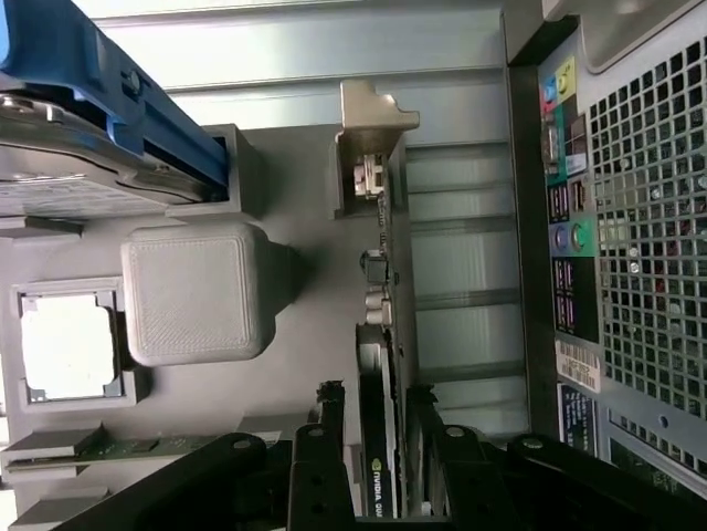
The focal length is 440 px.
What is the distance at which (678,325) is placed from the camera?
5.48 inches

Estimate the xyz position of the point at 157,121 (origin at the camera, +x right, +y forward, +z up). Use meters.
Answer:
(-0.053, 0.118, 0.041)

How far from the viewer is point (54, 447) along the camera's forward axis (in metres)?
0.202

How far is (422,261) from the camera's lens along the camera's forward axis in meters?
0.233

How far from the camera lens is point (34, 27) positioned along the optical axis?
2.77 inches

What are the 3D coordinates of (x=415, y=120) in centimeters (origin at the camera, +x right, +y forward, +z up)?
(1.6, 10.7, 3.7)

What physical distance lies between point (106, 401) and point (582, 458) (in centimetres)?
21.0

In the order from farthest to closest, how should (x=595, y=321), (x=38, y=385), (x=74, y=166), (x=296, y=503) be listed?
(x=38, y=385) → (x=595, y=321) → (x=74, y=166) → (x=296, y=503)

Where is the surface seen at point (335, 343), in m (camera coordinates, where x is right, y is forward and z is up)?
(-0.009, 0.228, -0.038)

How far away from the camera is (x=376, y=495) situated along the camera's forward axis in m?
0.157

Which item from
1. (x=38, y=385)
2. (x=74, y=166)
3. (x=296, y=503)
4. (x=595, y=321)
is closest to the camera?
(x=296, y=503)

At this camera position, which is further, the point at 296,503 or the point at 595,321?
the point at 595,321

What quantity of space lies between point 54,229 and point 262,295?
16.8cm

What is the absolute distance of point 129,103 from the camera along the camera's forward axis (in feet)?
0.328

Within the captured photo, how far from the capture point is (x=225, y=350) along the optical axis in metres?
0.088

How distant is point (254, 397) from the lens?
0.228m

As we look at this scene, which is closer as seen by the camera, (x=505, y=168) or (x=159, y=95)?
(x=159, y=95)

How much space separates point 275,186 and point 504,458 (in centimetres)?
17.0

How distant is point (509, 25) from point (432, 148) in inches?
2.66

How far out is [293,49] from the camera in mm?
229

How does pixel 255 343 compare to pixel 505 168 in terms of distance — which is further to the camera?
pixel 505 168

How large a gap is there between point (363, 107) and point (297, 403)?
0.546 feet

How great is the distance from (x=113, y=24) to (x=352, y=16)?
0.128 meters
